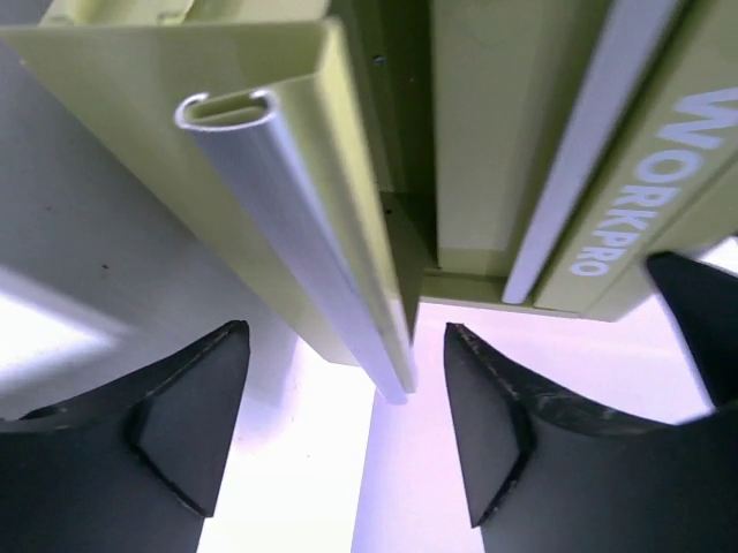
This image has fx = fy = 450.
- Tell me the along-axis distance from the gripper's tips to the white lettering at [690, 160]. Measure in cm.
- Roughly 3.5 centimeters
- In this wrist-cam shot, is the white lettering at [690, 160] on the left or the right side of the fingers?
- Right
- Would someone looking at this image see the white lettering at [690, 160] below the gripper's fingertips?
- No
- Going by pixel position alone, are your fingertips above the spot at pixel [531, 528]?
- Yes
